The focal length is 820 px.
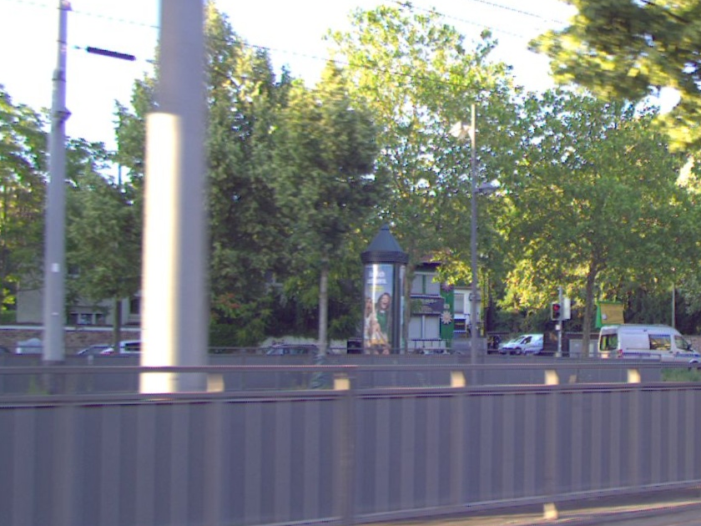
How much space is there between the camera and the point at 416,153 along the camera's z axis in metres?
35.0

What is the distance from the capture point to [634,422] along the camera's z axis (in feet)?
17.9

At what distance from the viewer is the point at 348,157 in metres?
16.9

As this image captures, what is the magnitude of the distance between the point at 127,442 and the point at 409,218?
28.6m

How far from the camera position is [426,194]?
33.5 m

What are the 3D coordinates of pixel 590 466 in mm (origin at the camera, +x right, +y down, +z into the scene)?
(1615, 1315, 5305)

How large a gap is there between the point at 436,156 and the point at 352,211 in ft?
53.7

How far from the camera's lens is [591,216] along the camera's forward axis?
113 feet

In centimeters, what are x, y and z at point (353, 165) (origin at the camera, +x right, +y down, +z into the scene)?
(12, -192, 1733)

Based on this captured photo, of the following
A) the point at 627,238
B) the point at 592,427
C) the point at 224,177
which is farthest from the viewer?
the point at 627,238

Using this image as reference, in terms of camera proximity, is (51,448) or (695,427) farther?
(695,427)

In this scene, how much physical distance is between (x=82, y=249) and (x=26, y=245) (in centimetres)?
1622

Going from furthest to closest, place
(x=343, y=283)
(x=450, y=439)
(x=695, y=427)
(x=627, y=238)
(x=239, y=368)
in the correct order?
(x=343, y=283)
(x=627, y=238)
(x=695, y=427)
(x=450, y=439)
(x=239, y=368)

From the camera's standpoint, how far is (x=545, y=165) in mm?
36277

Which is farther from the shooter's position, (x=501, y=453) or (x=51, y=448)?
(x=501, y=453)

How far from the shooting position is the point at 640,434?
544cm

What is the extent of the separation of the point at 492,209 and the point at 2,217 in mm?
23348

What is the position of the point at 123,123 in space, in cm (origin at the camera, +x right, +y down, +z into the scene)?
(-684, -406, 2692)

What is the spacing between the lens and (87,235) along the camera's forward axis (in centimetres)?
2541

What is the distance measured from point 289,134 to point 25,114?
3192cm

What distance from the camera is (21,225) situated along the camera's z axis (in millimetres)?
41275

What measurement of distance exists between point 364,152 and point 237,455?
13.0 meters

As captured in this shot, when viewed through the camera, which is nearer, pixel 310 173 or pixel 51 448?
pixel 51 448
